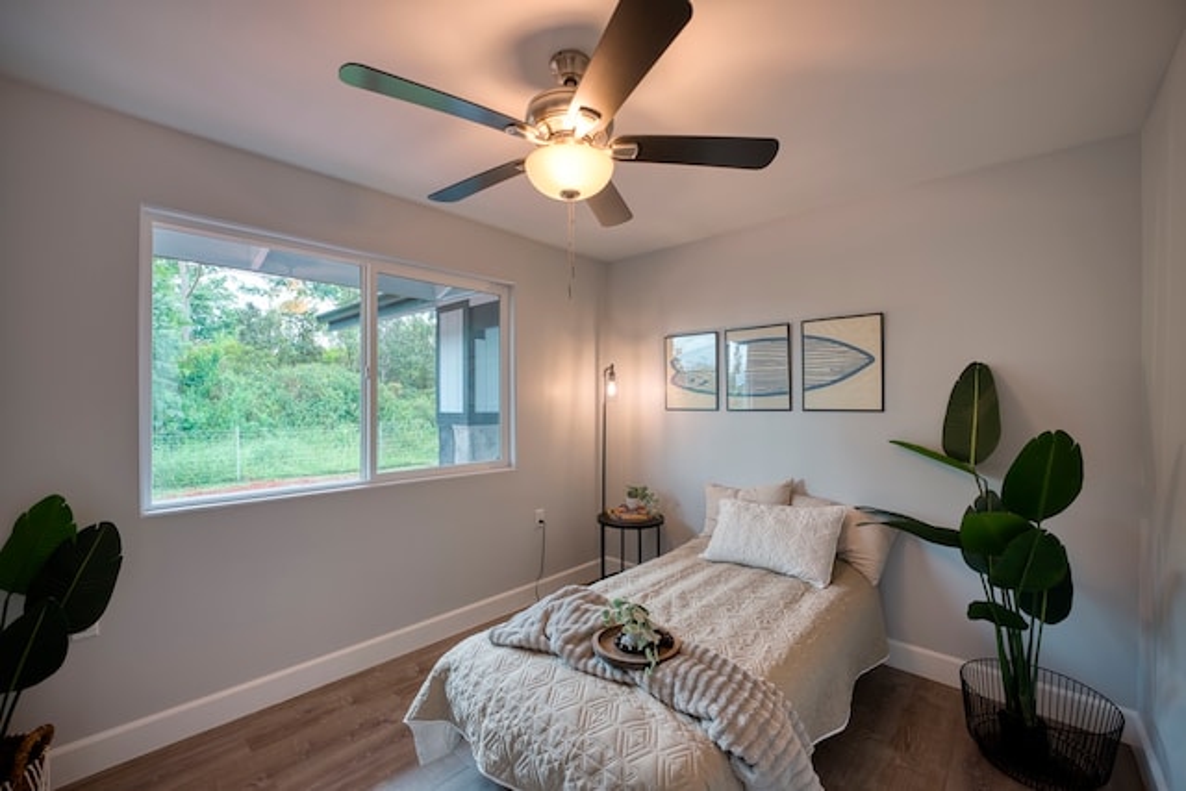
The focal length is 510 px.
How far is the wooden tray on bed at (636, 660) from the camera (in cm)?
172.6
